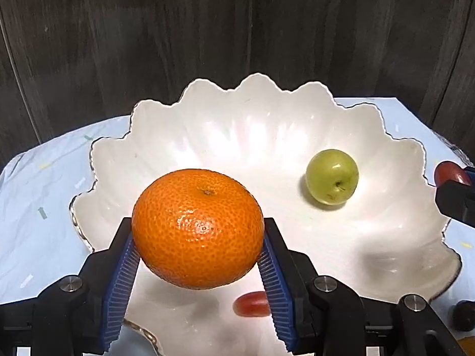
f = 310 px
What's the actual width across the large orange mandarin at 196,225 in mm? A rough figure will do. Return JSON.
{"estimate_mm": 44}
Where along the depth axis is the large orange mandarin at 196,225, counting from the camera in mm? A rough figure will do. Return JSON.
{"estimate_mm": 91}
